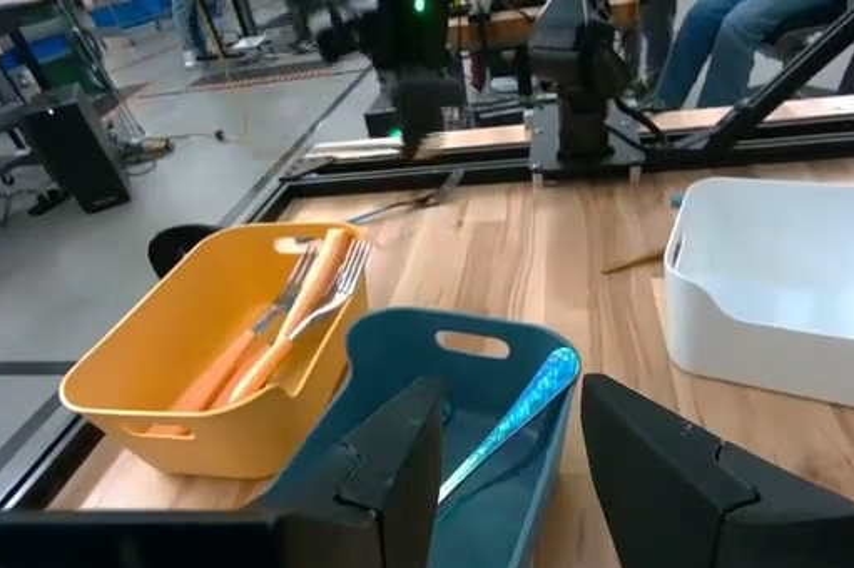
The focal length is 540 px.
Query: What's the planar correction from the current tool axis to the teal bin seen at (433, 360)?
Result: 3.4 centimeters to the left, 9.6 centimeters down
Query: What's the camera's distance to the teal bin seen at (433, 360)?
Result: 34.6 centimeters
